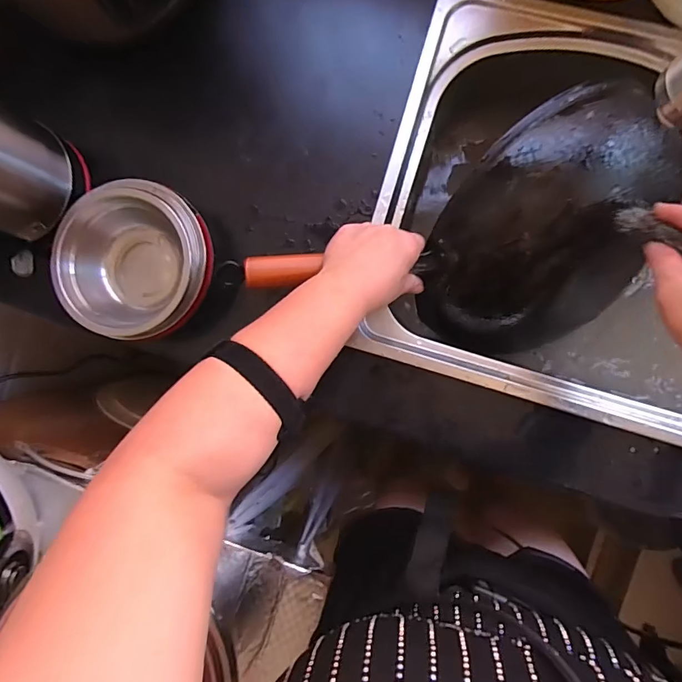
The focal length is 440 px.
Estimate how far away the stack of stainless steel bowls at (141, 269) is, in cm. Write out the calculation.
Opposite edges: (49, 261), (213, 261)
Physical size ≈ 18.2 cm
Apparent size = 213 − 49 = 164 px
Depth = focal length × physical size ÷ apparent size = 440 × 18.2 ÷ 164 = 48.8 cm
